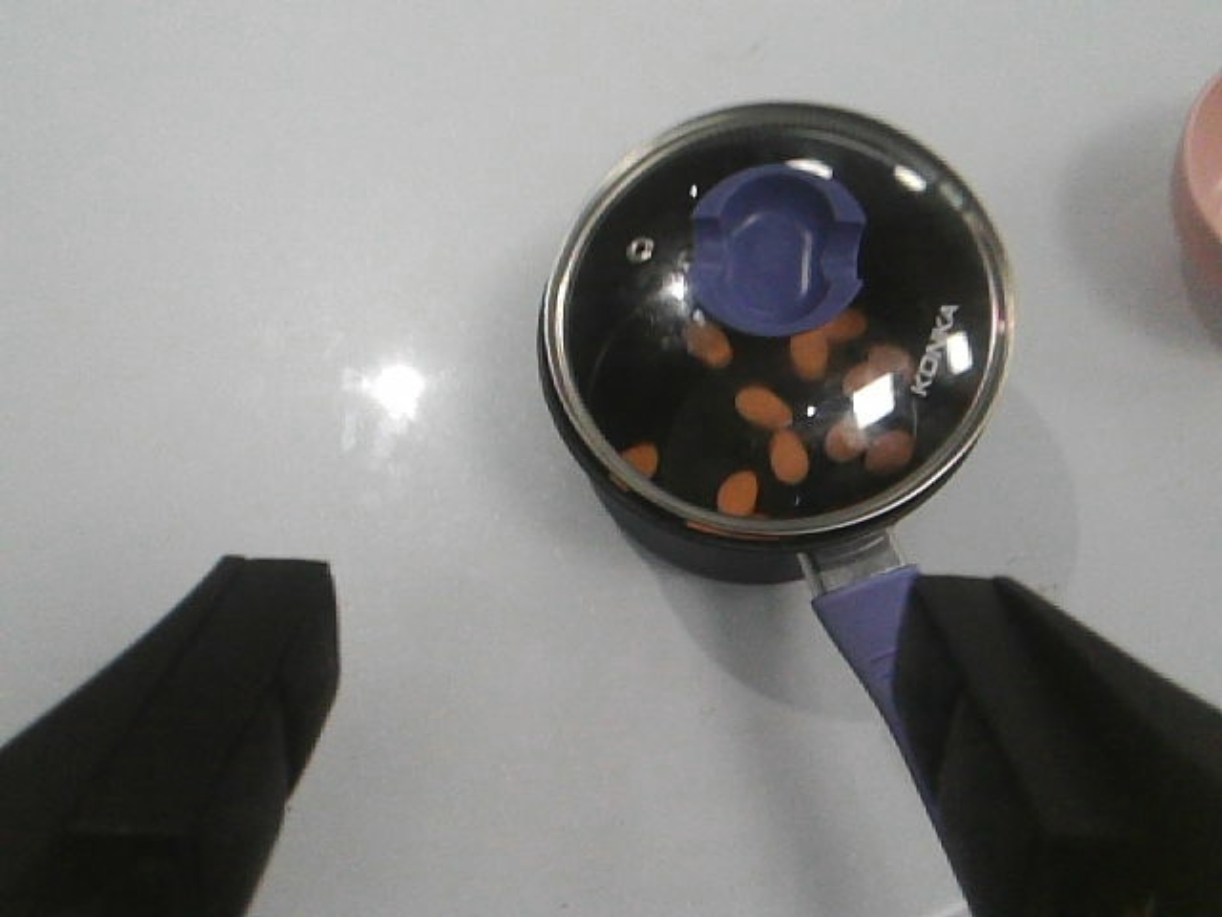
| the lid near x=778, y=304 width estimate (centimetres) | 17.1 |
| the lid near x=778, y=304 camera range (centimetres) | 30.5 |
